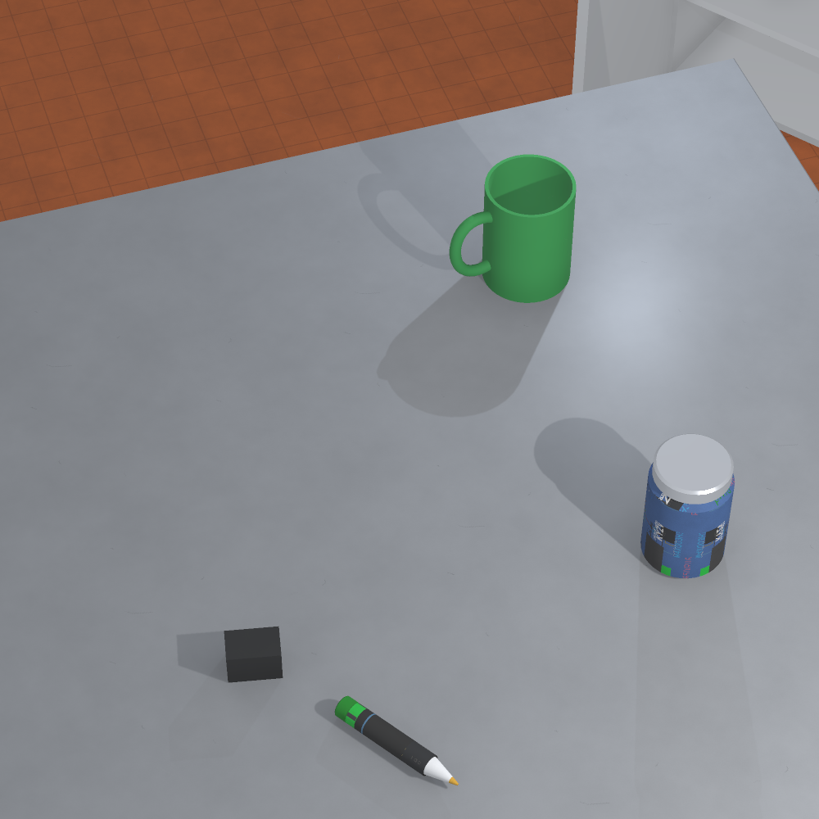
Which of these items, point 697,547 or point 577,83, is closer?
point 697,547

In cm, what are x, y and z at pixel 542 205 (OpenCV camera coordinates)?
(11.4, -17.5, 213.9)

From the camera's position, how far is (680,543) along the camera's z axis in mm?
1893

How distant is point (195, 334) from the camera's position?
82.78 inches

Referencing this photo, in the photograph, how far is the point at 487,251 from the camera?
2112mm

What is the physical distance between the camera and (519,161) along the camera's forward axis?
210.3 cm

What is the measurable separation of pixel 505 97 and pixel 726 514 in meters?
1.425

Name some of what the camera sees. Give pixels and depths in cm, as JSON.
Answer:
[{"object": "marker", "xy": [391, 739], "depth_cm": 181.3}, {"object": "block", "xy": [253, 654], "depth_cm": 184.8}]

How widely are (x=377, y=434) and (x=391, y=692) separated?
255 millimetres

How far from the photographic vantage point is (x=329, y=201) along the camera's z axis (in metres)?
2.210

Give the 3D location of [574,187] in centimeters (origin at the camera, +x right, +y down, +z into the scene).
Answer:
(13.7, -18.5, 207.6)

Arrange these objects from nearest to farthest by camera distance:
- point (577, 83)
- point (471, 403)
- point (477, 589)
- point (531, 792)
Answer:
point (531, 792), point (477, 589), point (471, 403), point (577, 83)

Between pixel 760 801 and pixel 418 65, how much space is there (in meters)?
1.658

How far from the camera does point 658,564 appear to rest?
1924 mm

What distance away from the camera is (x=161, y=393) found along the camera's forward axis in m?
2.058

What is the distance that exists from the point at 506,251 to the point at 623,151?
0.223 meters

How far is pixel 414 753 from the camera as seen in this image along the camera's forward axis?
1.805 meters

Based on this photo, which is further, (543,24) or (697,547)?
(543,24)
